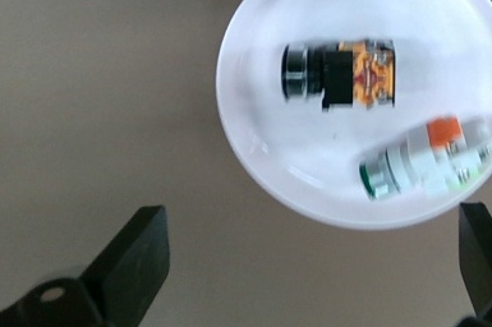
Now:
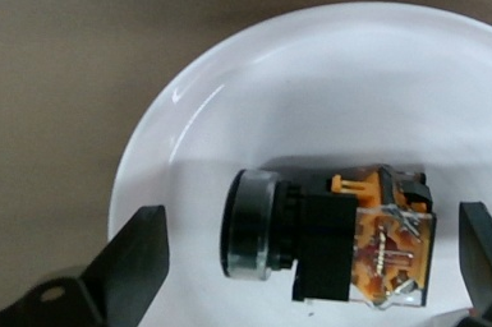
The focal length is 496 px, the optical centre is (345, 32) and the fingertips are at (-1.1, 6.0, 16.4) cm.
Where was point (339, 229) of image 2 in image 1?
[344, 66]
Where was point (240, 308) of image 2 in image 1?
[295, 124]
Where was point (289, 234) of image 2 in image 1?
[317, 72]
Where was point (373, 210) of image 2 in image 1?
[361, 54]
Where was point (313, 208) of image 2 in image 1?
[329, 57]
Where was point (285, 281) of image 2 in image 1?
[318, 100]
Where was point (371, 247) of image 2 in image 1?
[362, 75]
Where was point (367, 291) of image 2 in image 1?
[362, 100]
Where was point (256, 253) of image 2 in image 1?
[301, 87]
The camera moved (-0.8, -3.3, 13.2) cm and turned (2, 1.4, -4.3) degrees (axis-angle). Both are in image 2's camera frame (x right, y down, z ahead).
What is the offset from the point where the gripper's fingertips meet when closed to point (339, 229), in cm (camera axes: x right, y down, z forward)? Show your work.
Match in image 1: (344, 66)
Lens distortion: small
With the camera's turn undone = (344, 66) rotated by (-2, -1.4, 4.3) degrees = (329, 83)
Parallax in y = 83 − 229 = -146 px
Pixels from centre = 83 − 32 = 51 px
Depth = (focal length × move down − pixels from centre × move ahead) ÷ parallax = (496 × (-3.3) − 51 × 13.2) ÷ (-146) = (-1636.8 − 673.2) ÷ (-146) = -2310 ÷ (-146) = 15.8 cm
Right of the camera = (x − centre x) × depth ÷ focal length = (339 − 345) × 15.8 ÷ 496 = -0.2 cm
Down from the camera = (y − centre y) × depth ÷ focal length = (229 − 32) × 15.8 ÷ 496 = 6.3 cm
From the fingertips = (right, down, depth) − fingertips = (-0.2, 6.3, 15.8) − (-1.1, 6.0, 16.4) = (0.9, 0.3, -0.6) cm
If I closed now, would that point be between the fingertips? yes
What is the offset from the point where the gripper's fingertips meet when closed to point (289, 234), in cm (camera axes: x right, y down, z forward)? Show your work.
Match in image 1: (317, 72)
Lens distortion: small
With the camera's turn undone = (317, 72) rotated by (-2, -1.4, 4.3) degrees = (301, 87)
Parallax in y = 87 − 234 = -147 px
Pixels from centre = 87 − 32 = 55 px
Depth = (focal length × move down − pixels from centre × move ahead) ÷ parallax = (496 × (-3.3) − 55 × 13.2) ÷ (-147) = (-1636.8 − 726) ÷ (-147) = -2362.8 ÷ (-147) = 16.1 cm
Right of the camera = (x − centre x) × depth ÷ focal length = (289 − 345) × 16.1 ÷ 496 = -1.8 cm
Down from the camera = (y − centre y) × depth ÷ focal length = (234 − 32) × 16.1 ÷ 496 = 6.6 cm
From the fingertips = (right, down, depth) − fingertips = (-1.8, 6.6, 16.1) − (-1.1, 6.0, 16.4) = (-0.7, 0.6, -0.3) cm
If I closed now, would that point be between the fingertips? yes
